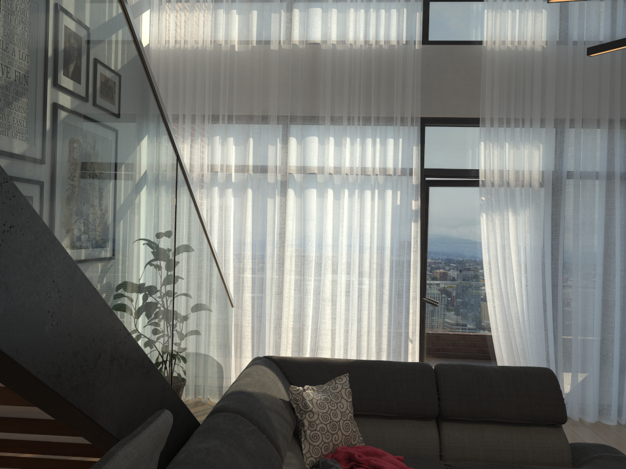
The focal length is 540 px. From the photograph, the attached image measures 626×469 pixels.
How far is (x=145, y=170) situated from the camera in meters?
1.75

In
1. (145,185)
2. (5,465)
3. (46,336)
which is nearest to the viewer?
(46,336)

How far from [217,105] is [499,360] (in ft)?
10.2

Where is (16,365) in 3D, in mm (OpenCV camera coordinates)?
(-567, 250, 1035)

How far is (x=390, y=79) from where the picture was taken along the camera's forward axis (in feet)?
15.0

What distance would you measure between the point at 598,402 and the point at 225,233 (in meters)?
3.35

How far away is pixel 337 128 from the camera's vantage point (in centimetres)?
447

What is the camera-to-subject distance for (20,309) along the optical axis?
1.03m

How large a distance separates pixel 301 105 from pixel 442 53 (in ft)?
4.22

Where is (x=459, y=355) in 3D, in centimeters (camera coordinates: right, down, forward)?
(131, 109, 485)

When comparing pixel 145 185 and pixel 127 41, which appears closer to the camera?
pixel 127 41

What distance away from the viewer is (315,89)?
4667 millimetres

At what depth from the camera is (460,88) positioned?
4.59 metres

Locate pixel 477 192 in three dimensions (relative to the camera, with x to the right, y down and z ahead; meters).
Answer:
(1.47, -0.38, 4.82)

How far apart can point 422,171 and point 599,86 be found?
1.55 meters

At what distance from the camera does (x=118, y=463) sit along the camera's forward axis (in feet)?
3.76

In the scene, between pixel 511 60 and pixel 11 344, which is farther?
pixel 511 60

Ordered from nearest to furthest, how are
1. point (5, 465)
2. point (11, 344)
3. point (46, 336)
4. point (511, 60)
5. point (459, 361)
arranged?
1. point (11, 344)
2. point (46, 336)
3. point (5, 465)
4. point (511, 60)
5. point (459, 361)

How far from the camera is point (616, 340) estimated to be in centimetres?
430

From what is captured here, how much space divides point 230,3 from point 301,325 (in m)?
2.76

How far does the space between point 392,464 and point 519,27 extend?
3594 millimetres

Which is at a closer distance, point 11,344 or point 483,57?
point 11,344

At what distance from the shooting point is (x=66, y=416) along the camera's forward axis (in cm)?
132
